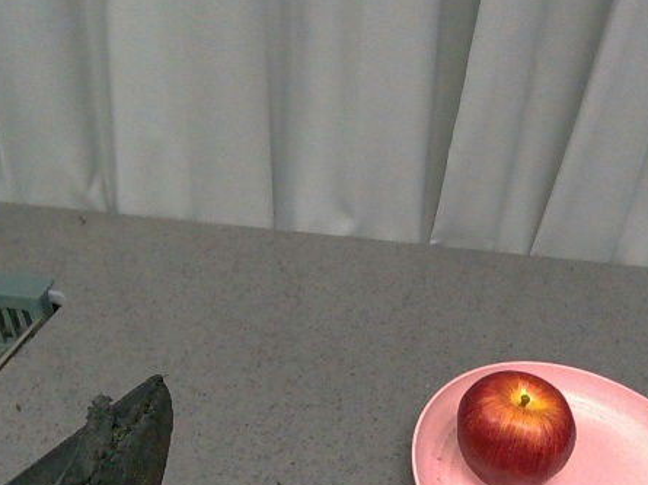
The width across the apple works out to 80 mm.
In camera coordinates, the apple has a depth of 381 mm.
